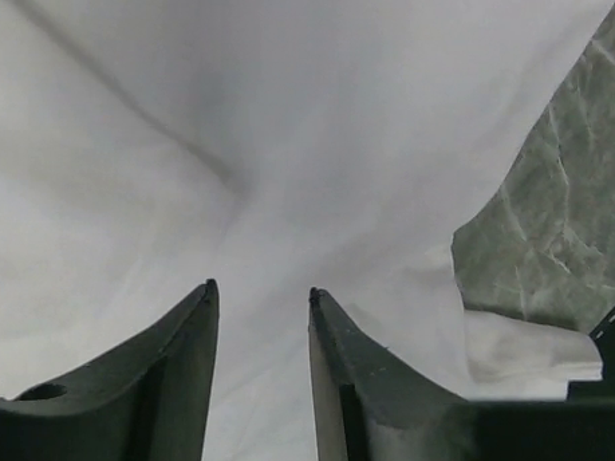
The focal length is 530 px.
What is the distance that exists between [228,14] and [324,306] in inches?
4.05

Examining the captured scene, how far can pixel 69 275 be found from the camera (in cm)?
19.0

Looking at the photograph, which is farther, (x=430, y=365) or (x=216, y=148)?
(x=430, y=365)

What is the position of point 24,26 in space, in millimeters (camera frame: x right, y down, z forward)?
(-86, -62, 155)

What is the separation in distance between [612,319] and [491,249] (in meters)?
0.10

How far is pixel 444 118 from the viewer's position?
0.21 meters

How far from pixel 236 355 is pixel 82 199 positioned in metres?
0.09

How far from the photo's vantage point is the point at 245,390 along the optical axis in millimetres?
236

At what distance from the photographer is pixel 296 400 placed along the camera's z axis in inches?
9.74

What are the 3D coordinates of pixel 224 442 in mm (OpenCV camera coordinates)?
(-39, 101, 246)

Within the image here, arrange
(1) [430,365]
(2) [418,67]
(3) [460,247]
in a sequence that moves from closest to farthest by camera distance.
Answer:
(2) [418,67] → (3) [460,247] → (1) [430,365]

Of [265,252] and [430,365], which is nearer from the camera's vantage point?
[265,252]

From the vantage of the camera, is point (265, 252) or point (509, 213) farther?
point (509, 213)

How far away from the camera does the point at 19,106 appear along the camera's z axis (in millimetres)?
163

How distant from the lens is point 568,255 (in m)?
0.26

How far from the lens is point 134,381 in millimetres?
78

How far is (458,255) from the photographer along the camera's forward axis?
24.0 centimetres

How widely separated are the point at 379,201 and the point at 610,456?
0.608ft

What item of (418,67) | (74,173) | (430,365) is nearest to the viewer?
(74,173)

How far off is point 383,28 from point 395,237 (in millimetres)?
84

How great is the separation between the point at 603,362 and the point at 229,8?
0.27 metres

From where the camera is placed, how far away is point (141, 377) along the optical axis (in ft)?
0.27

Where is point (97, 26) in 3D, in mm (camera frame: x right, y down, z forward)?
(-66, -64, 160)
